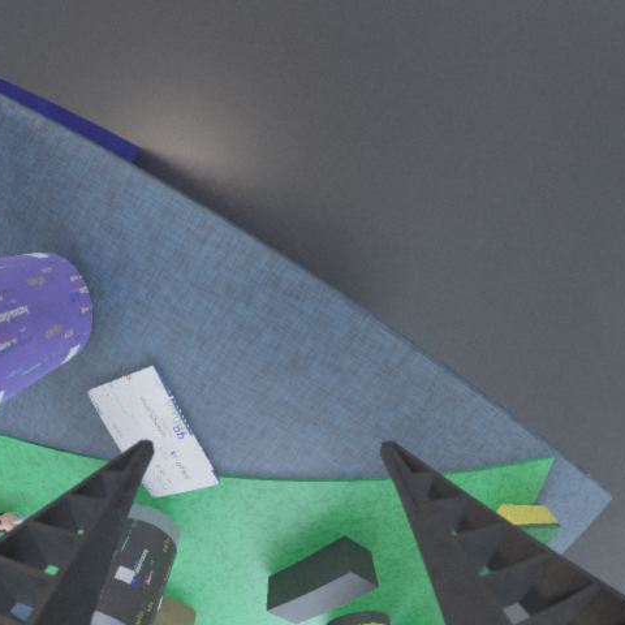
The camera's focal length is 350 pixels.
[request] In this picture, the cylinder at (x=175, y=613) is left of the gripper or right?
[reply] left
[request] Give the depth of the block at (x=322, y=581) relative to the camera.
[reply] 18.6 cm
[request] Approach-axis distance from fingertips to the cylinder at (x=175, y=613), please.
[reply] 6.1 cm
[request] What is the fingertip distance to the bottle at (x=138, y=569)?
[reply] 13.9 cm
